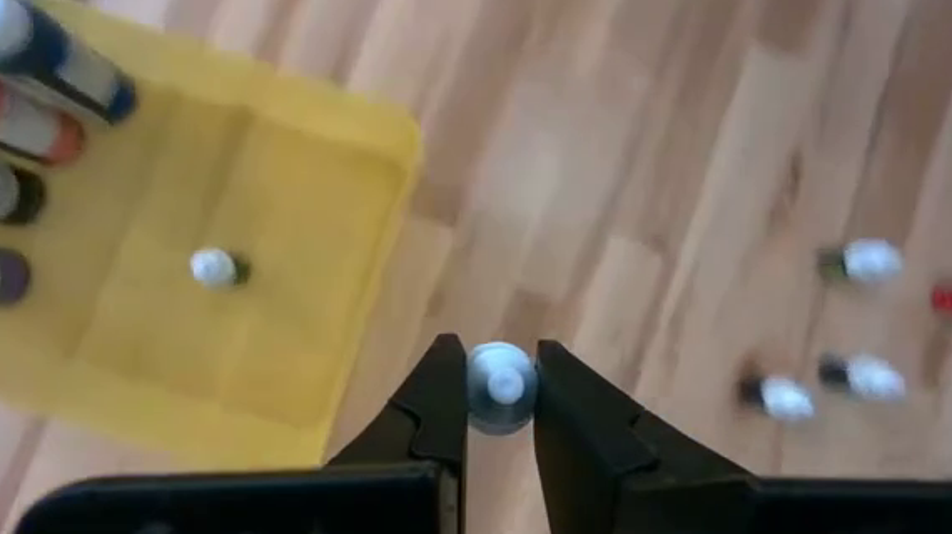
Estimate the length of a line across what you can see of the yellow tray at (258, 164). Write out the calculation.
True size: about 22.4 cm
Edges: (99, 427), (219, 54)
Apparent size = sqrt((219 - 99)^2 + (427 - 54)^2) = 392 px
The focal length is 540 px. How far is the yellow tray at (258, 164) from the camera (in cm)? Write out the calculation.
Distance = focal length * true size / apparent size = 540 * 22.4 / 392 = 30.9 cm
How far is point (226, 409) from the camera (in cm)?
30.5
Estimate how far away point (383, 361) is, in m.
0.311
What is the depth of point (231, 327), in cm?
30.8
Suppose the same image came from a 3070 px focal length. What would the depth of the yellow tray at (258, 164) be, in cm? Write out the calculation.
Distance = focal length * true size / apparent size = 3070 * 22.4 / 392 = 175.4 cm
